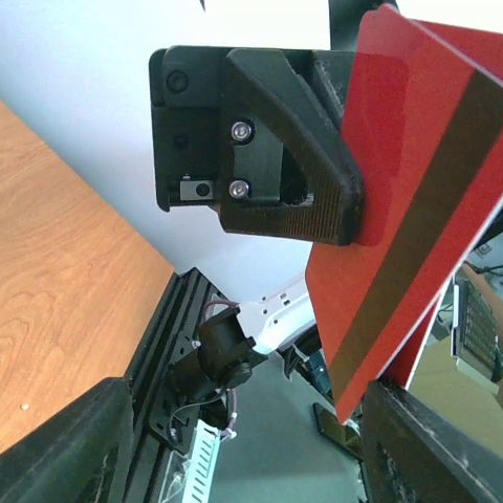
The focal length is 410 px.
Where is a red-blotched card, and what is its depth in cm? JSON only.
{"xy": [438, 135], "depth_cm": 6.8}
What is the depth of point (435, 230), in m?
0.070
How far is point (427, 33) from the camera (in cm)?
7.0
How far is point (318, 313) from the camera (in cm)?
13.3
